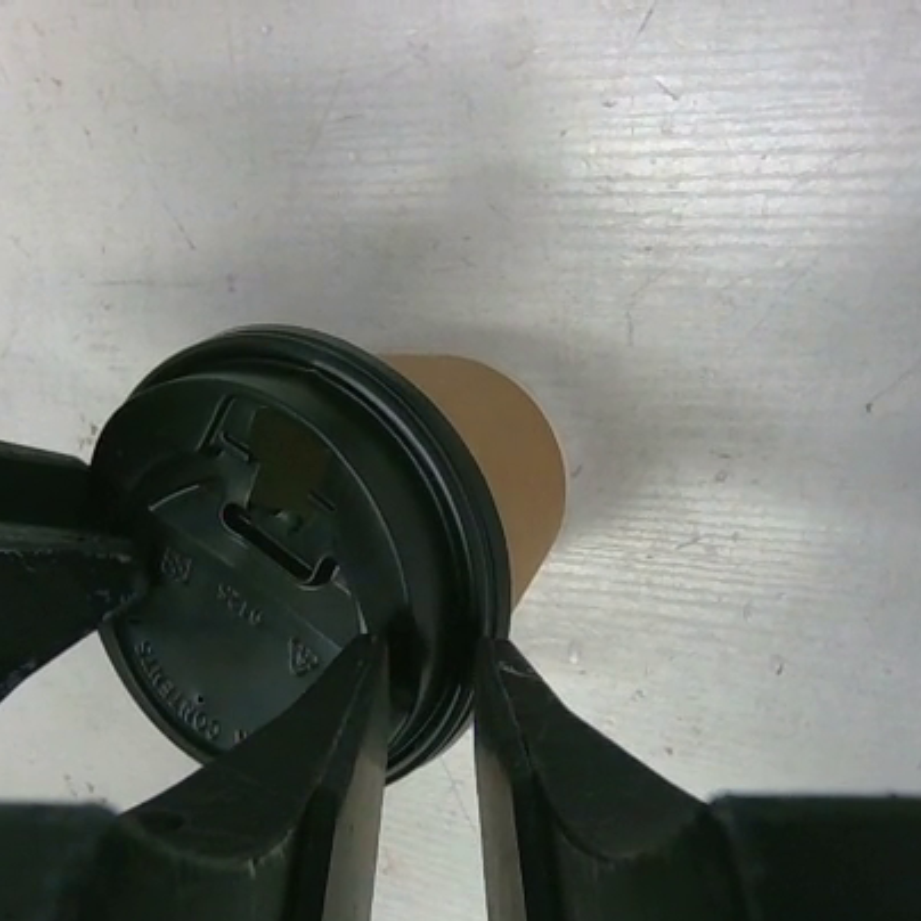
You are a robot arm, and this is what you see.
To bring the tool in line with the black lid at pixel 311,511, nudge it left.
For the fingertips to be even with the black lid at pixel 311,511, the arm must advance 2 cm.
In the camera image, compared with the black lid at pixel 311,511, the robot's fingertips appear lower.
